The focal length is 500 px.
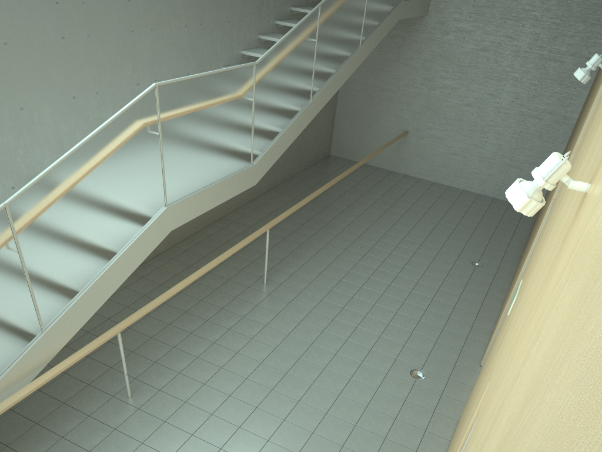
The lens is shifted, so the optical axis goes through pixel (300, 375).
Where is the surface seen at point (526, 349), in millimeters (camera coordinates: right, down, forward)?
(616, -72, 1364)

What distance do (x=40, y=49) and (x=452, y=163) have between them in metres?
8.13

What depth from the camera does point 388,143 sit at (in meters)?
9.60

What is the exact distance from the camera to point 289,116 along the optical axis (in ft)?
19.9

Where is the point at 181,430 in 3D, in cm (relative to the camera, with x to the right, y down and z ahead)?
(-114, 52, 478)

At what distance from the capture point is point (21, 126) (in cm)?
473

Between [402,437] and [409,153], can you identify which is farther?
[409,153]

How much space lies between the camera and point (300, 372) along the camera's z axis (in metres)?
5.59

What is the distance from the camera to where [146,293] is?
6.47 meters

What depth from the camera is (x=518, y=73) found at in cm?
904

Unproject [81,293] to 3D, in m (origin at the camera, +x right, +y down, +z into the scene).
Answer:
(-1.80, -0.67, 4.10)

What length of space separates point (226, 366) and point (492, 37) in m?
8.05

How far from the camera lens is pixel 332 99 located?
34.5ft

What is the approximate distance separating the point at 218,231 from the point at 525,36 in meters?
6.39

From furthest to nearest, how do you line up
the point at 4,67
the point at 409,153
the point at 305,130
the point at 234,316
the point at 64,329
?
1. the point at 409,153
2. the point at 305,130
3. the point at 234,316
4. the point at 4,67
5. the point at 64,329

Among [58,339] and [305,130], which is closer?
[58,339]

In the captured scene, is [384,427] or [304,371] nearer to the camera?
[384,427]

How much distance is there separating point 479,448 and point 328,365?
4.19 meters

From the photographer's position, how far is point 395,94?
400 inches

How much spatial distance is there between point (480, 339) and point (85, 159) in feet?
16.0

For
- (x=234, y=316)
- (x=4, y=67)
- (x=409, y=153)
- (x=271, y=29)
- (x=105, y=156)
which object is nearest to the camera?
(x=105, y=156)

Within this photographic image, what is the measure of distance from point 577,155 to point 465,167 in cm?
785

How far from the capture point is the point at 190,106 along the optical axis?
444 centimetres
